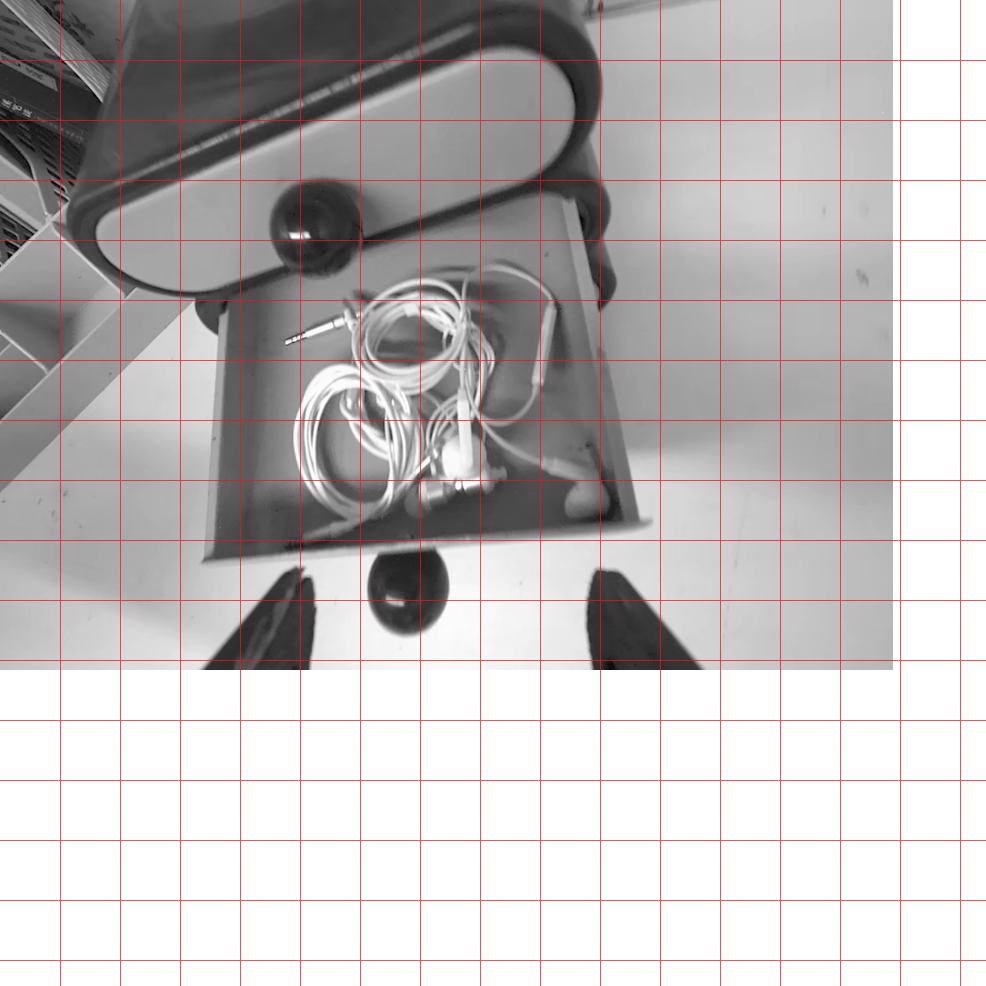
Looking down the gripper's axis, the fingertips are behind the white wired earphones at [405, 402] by 10 cm.
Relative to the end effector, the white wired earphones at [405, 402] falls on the left.
